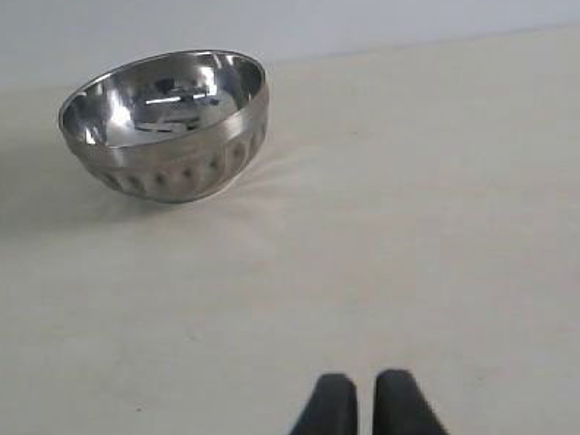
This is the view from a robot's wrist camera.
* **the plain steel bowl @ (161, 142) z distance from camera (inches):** 16.6
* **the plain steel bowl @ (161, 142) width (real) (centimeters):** 12.0
